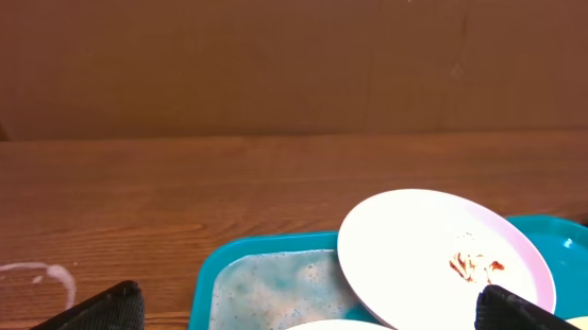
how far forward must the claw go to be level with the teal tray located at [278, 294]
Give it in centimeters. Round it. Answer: about 15 cm
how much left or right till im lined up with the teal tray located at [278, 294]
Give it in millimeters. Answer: 28 mm left
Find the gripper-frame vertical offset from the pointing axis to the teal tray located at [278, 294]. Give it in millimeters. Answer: 152 mm down
